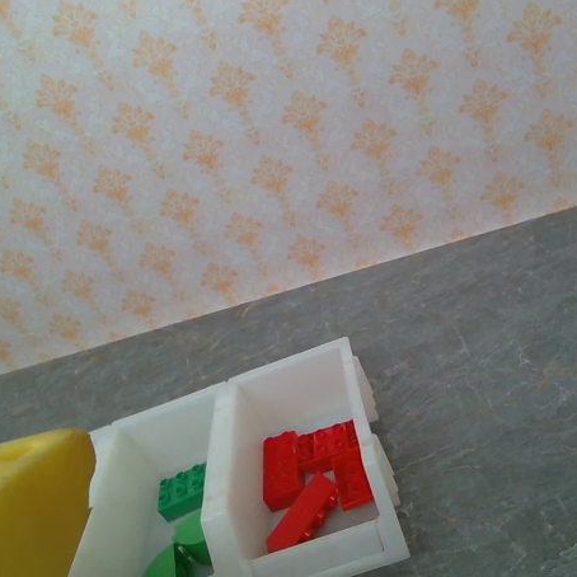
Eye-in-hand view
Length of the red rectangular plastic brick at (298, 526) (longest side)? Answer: I'd say 0.059 m.
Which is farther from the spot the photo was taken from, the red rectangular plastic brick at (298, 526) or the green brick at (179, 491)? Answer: That's the green brick.
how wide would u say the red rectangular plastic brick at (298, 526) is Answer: About 0.025 m across.
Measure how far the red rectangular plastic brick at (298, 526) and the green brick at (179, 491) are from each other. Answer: Around 0.140 m, point to point.
